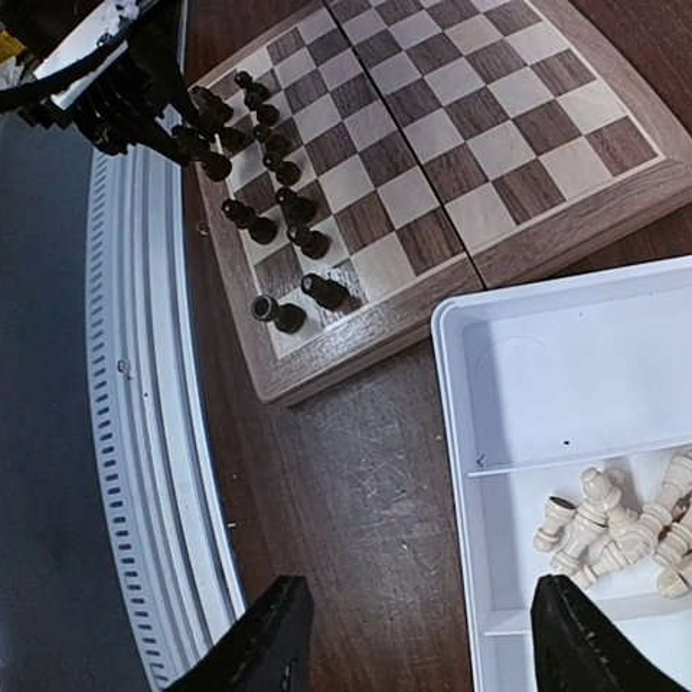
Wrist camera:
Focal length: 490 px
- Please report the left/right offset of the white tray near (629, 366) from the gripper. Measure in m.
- 0.108 metres to the right
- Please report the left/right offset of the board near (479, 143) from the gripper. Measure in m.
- 0.034 metres to the right
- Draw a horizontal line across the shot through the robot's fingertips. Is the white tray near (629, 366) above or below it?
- above
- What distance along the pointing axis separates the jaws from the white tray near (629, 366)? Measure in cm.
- 14.8 centimetres
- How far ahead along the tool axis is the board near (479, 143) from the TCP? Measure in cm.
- 21.8 centimetres
